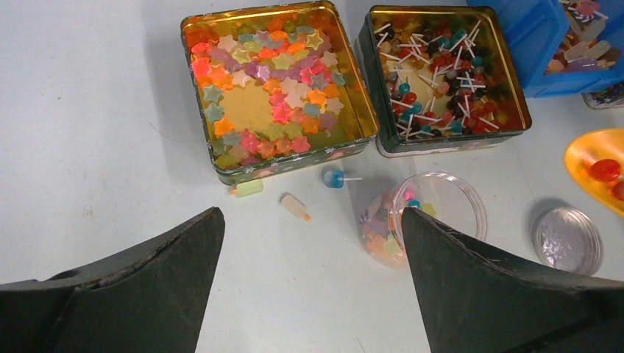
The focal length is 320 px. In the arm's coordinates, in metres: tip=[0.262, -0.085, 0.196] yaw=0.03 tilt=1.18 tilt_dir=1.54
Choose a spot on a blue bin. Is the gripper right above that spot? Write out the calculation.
Blue bin: pixel (533, 22)
Spot straight below the gripper: (282, 245)
Error right in the picture ≈ 0.267 m
Error up in the picture ≈ 0.240 m
Picture right, in the arm's axes = (cos(yaw), sin(yaw)) = (cos(0.03), sin(0.03)) = (1.000, 0.030)
Picture up, in the arm's axes = (-sin(yaw), cos(yaw)) = (-0.030, 1.000)
Move = error right * picture right + error up * picture up = 0.267 * (1.000, 0.030) + 0.240 * (-0.030, 1.000) = (0.260, 0.248) m
Target = tip + move = (0.262, -0.085) + (0.260, 0.248) = (0.522, 0.163) m
Distance to move = sqrt(0.260^2 + 0.248^2) = 0.359 m
Lined up (within 0.02 m)? 0.359 >= 0.02, so no
